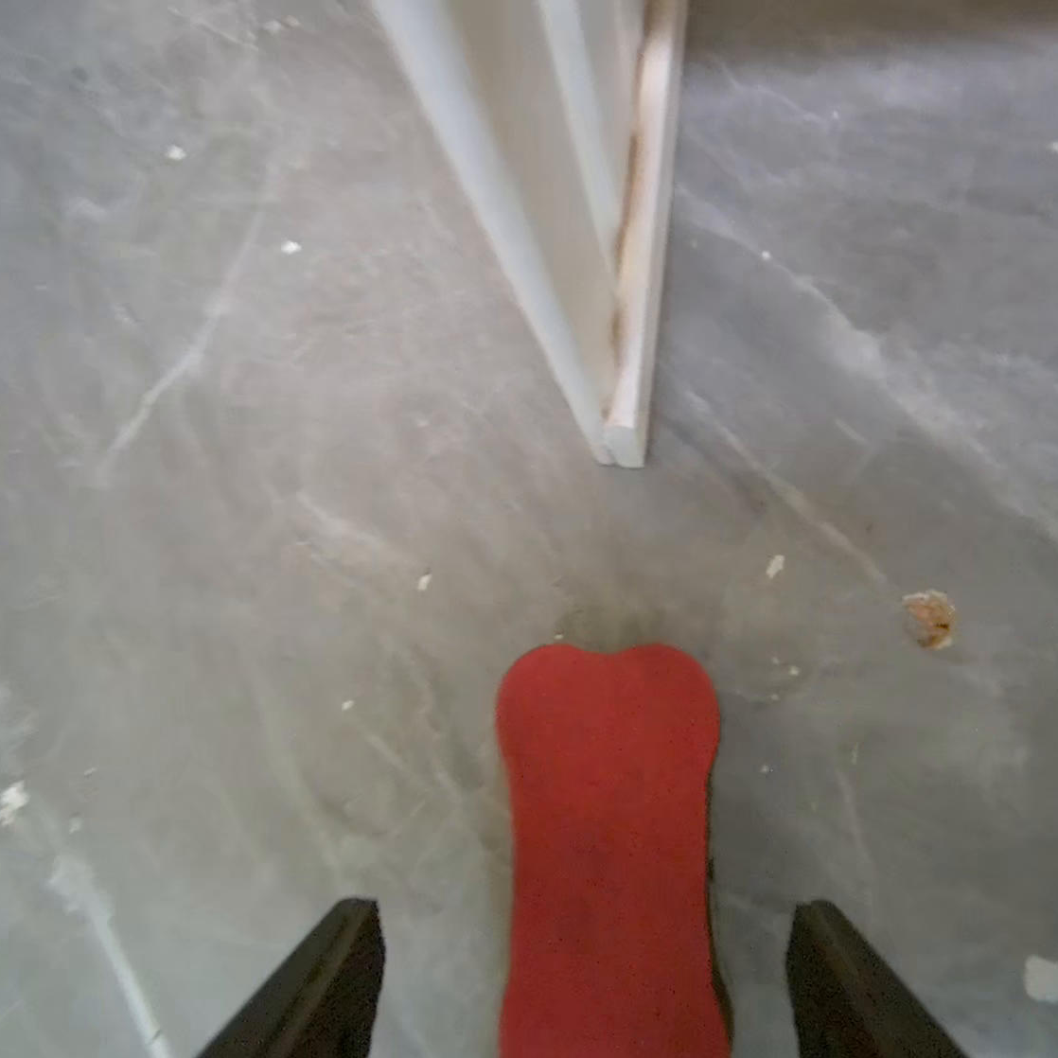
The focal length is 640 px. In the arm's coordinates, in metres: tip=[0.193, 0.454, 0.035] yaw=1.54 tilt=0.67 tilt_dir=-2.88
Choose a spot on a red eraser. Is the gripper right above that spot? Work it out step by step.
Red eraser: at (603, 768)
Going straight down, the gripper lands at: (590, 913)
Offset right in the picture ≈ 0.001 m
Offset up in the picture ≈ 0.021 m
Picture right, in the arm's axes = (cos(yaw), sin(yaw)) = (cos(1.54), sin(1.54)) = (0.031, 1.000)
Picture up, in the arm's axes = (-sin(yaw), cos(yaw)) = (-1.000, 0.031)
Move = offset right * picture right + offset up * picture up = 0.001 * (0.031, 1.000) + 0.021 * (-1.000, 0.031) = (-0.021, 0.002) m
Target = tip + move = (0.193, 0.454) + (-0.021, 0.002) = (0.172, 0.456) m
Length of the move = sqrt((-0.021)^2 + 0.002^2) = 0.021 m
Lined up (within 0.02 m)? 0.021 >= 0.02, so no
